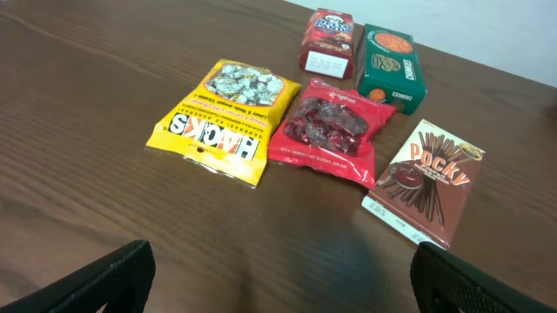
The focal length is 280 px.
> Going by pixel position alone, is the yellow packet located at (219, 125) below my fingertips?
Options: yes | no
no
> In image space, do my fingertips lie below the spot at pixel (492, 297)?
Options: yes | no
no
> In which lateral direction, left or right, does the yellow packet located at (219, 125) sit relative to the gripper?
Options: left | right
left
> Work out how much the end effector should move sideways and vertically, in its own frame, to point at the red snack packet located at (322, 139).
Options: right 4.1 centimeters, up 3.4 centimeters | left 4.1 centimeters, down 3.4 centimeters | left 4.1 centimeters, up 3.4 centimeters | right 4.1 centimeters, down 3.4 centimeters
right 4.1 centimeters, down 3.4 centimeters
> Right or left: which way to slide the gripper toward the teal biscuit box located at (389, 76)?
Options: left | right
right
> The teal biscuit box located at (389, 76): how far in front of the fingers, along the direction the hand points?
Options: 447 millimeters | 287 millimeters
287 millimeters
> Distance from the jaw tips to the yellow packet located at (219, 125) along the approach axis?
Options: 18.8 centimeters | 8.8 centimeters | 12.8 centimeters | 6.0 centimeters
18.8 centimeters
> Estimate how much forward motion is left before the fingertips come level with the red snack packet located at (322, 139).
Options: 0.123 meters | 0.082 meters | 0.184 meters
0.184 meters
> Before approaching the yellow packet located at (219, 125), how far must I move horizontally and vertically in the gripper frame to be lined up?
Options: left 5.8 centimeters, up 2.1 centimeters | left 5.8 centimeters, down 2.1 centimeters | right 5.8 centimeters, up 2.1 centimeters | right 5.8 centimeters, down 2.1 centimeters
left 5.8 centimeters, down 2.1 centimeters
